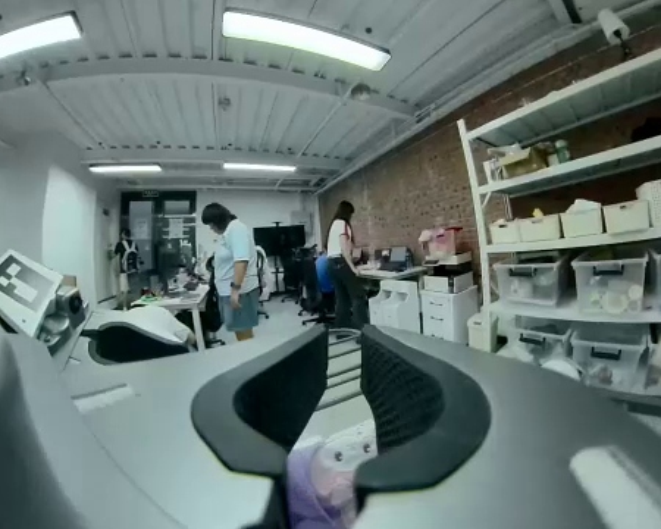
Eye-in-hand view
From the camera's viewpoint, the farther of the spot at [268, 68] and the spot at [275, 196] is the spot at [275, 196].
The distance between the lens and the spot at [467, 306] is 1.9 m.
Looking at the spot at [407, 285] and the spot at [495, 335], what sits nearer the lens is the spot at [495, 335].
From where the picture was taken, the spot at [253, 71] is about 1.5 m away.
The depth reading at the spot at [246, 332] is 1.8 m.
